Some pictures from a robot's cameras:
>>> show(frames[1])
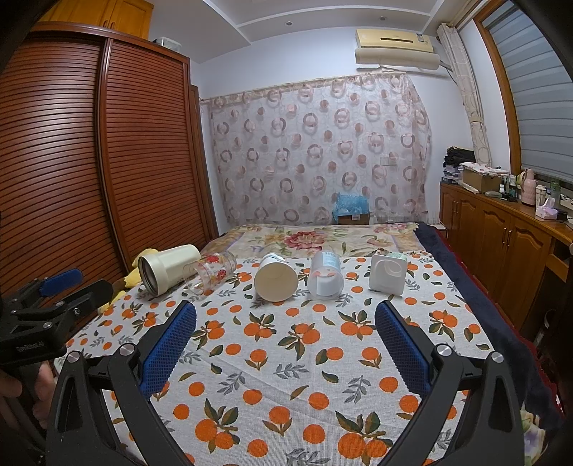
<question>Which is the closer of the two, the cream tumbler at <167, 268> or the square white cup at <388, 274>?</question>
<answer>the square white cup</answer>
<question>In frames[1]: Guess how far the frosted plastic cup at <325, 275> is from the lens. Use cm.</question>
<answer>34 centimetres</answer>
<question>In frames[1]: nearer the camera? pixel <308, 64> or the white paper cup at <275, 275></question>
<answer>the white paper cup at <275, 275></answer>
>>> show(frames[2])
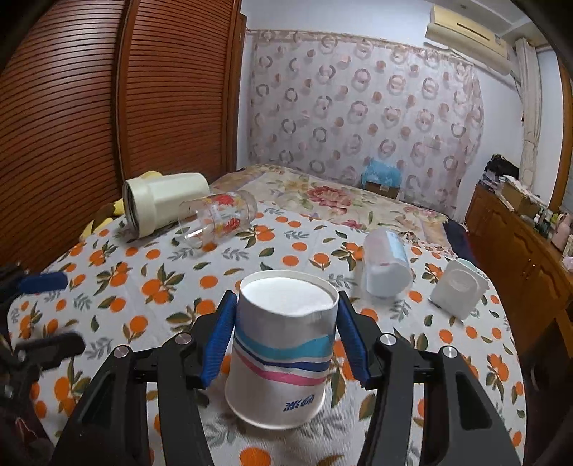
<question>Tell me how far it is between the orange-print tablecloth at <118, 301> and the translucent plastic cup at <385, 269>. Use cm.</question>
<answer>29 centimetres</answer>
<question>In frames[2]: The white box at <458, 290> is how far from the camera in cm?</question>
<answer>20 centimetres</answer>
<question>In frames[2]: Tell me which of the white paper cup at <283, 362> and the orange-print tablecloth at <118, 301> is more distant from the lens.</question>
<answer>the orange-print tablecloth</answer>
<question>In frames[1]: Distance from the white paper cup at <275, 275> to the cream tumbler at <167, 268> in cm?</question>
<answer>23 centimetres</answer>
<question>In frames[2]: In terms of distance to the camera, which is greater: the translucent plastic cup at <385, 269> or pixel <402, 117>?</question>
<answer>pixel <402, 117></answer>
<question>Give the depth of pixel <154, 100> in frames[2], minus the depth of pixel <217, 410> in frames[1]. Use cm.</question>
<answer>51 centimetres</answer>
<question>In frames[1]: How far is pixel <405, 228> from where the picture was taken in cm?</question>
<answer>135 centimetres</answer>
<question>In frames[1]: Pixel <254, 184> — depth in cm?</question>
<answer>232 centimetres</answer>
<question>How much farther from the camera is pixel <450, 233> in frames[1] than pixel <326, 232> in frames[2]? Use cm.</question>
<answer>133 centimetres</answer>
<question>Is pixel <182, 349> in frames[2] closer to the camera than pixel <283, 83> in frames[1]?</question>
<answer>yes</answer>
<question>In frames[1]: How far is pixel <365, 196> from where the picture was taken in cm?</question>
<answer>209 centimetres</answer>
